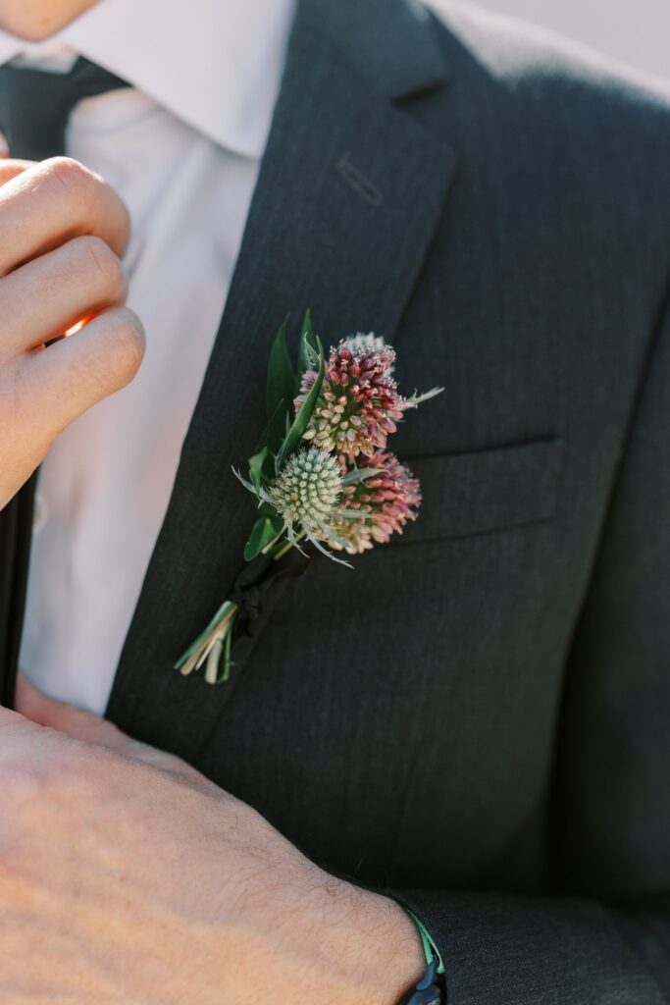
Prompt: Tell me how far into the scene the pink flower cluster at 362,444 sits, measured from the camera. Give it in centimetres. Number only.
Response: 36

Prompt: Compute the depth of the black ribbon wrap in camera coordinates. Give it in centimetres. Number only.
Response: 39

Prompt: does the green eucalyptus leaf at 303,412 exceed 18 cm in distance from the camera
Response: Yes.

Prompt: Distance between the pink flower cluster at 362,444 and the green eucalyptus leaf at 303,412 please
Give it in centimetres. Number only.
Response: 2

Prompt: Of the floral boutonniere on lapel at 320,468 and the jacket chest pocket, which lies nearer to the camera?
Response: floral boutonniere on lapel

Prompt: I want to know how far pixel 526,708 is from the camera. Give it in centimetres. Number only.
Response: 46

